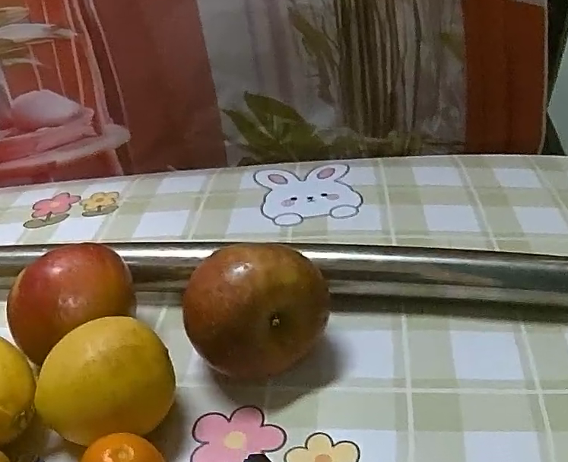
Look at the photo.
In camera coordinates, point (335, 94) has a depth of 0.646 meters.
In camera coordinates, point (376, 304) has a depth of 0.308 meters.
In camera coordinates, point (162, 281) has a depth of 0.316 meters.
In camera coordinates, point (356, 137) has a depth of 0.673 meters.
